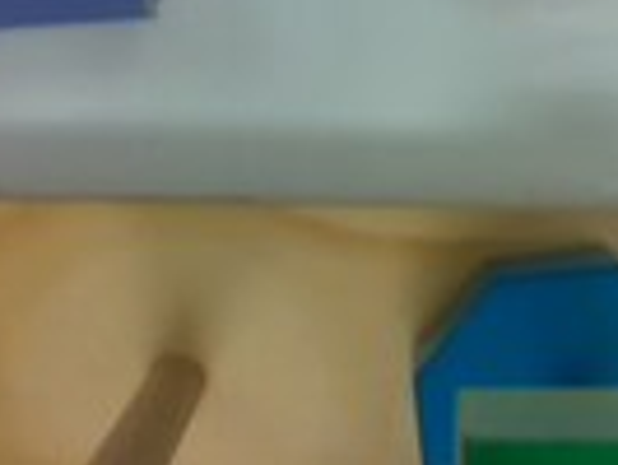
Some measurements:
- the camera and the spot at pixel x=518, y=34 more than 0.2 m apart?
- Yep
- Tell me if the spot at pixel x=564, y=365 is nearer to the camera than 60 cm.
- Yep
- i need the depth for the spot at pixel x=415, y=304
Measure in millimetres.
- 341 mm
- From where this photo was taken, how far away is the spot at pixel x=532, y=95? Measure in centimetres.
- 35.0 cm
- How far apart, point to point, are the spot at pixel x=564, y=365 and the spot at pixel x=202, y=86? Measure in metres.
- 0.114 m
